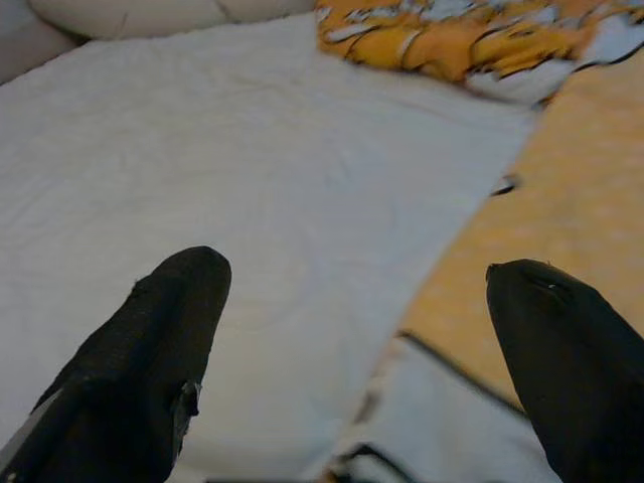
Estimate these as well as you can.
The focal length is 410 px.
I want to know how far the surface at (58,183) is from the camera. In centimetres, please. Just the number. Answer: 53.3
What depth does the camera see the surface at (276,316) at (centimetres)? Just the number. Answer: 31.3
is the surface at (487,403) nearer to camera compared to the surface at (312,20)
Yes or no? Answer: Yes
